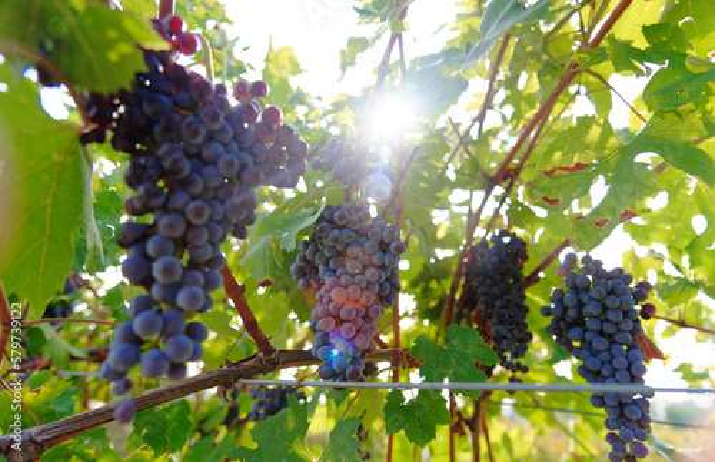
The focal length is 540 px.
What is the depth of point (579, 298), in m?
0.57
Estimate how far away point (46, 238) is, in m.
0.32
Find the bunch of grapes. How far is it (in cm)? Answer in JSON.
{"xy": [185, 199], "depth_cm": 30.9}
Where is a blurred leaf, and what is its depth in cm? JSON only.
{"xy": [455, 358], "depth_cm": 51.9}
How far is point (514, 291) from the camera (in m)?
0.65
